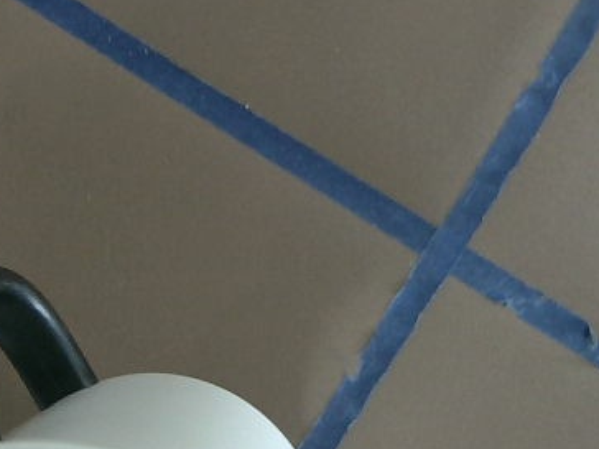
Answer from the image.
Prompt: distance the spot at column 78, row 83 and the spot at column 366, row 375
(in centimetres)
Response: approximately 12.1 centimetres

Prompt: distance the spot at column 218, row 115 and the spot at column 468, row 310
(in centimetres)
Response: approximately 9.3 centimetres

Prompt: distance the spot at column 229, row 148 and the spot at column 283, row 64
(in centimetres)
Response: approximately 3.0 centimetres

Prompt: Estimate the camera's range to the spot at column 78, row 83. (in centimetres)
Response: approximately 22.4 centimetres

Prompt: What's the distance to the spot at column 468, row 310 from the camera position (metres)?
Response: approximately 0.227 metres

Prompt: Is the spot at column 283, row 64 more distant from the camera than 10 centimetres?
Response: yep

